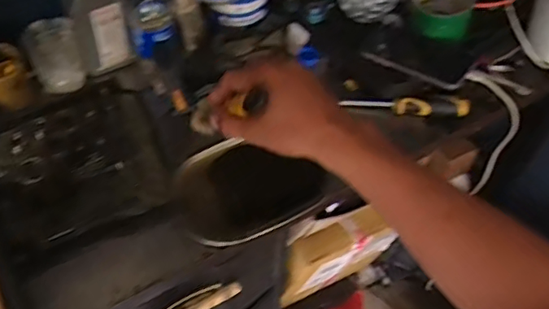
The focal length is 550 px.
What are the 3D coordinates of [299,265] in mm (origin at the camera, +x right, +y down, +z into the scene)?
(48, 216, 1070)

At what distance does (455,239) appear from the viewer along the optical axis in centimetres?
43.3

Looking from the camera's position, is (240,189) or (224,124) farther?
(240,189)

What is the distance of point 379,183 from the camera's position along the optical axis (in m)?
0.466

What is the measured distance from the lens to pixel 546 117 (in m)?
1.064

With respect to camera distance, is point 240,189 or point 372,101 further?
point 372,101

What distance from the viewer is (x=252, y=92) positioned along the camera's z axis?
19.29 inches

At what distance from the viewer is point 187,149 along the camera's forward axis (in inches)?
30.93

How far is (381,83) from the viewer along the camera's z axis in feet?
2.715

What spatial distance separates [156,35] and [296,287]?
1.882 ft

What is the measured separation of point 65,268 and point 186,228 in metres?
0.155

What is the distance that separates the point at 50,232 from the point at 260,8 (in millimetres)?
463

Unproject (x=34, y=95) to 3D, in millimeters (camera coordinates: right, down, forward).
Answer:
(-360, -88, 815)

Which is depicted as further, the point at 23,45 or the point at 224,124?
the point at 23,45

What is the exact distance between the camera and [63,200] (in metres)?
0.714

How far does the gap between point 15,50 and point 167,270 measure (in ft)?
1.230

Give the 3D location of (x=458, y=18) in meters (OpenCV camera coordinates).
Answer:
(0.256, -0.190, 0.800)

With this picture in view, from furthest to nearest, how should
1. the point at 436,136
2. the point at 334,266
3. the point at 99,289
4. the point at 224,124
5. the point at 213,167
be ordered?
the point at 334,266, the point at 436,136, the point at 213,167, the point at 99,289, the point at 224,124

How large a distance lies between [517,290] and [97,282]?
46.6 centimetres

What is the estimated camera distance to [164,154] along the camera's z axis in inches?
30.36

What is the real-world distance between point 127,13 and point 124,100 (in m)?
0.124

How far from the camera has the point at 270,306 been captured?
1016mm

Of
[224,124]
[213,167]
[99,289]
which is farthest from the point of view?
[213,167]
